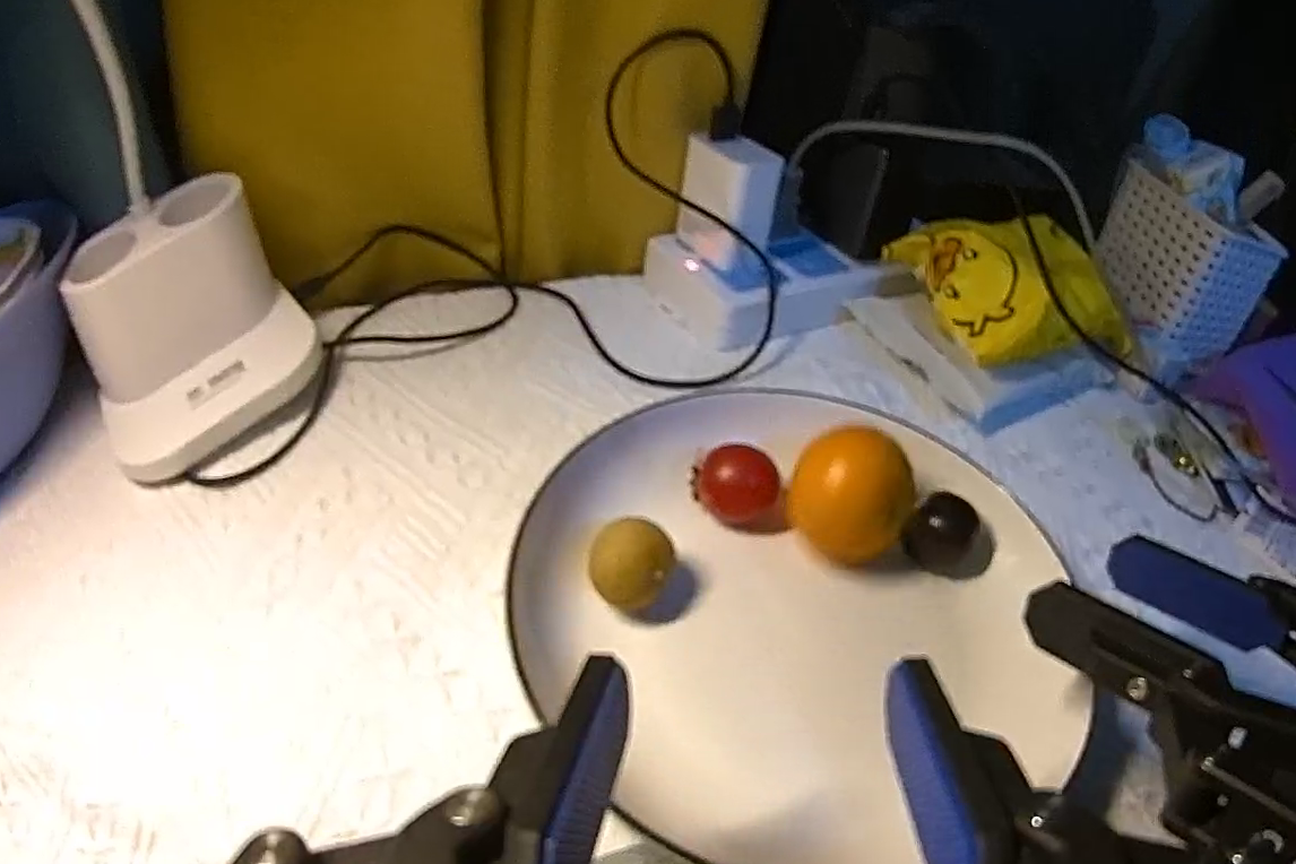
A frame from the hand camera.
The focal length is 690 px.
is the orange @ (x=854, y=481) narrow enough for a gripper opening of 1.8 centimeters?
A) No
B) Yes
A
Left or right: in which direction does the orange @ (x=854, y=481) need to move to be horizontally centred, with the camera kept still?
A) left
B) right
A
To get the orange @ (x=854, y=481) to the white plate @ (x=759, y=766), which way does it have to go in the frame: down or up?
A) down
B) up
A
